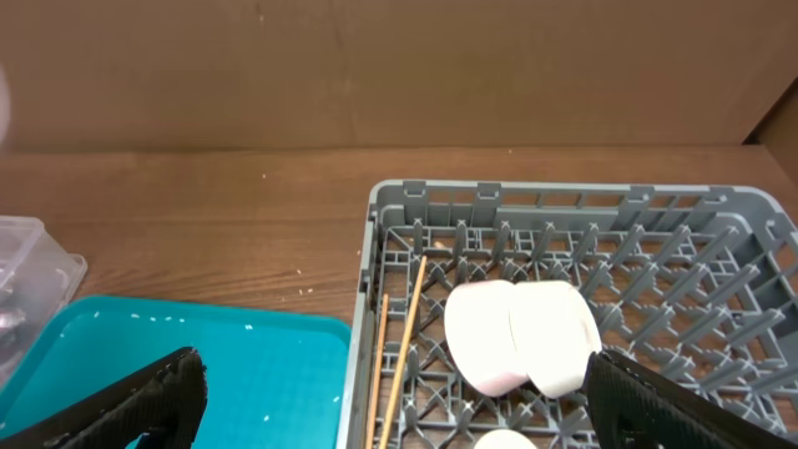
Query: I need to center on the chopstick located at [422, 268]. Shift left or right?
Result: Right.
Query: Looking down the gripper's axis, how far ahead of the tips is the chopstick located at [422, 268]?
Result: About 0.349 m.
Query: which way to nudge the arm for the teal tray located at [272, 353], left or right
Result: Left.
Query: How much farther forward along the gripper's axis is the teal tray located at [272, 353] than the fingertips?
Result: About 0.311 m.
